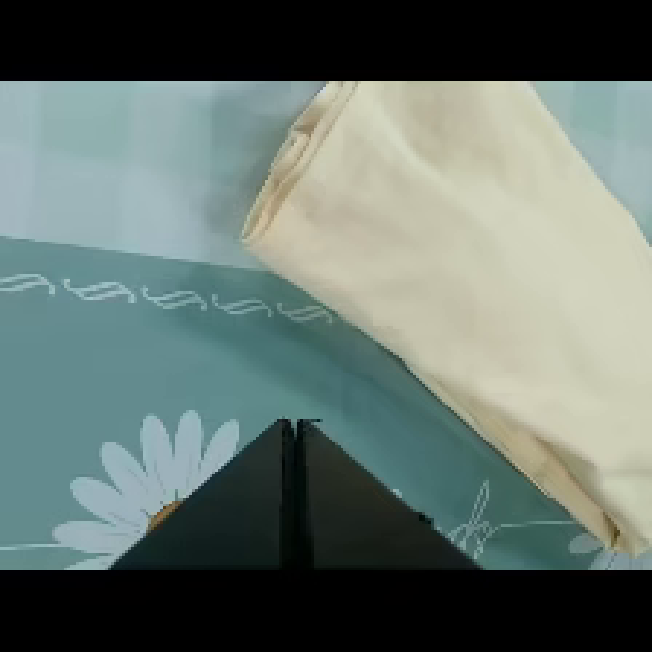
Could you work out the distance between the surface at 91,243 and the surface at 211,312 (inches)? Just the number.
2.5

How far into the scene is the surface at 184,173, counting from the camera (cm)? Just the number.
33.1

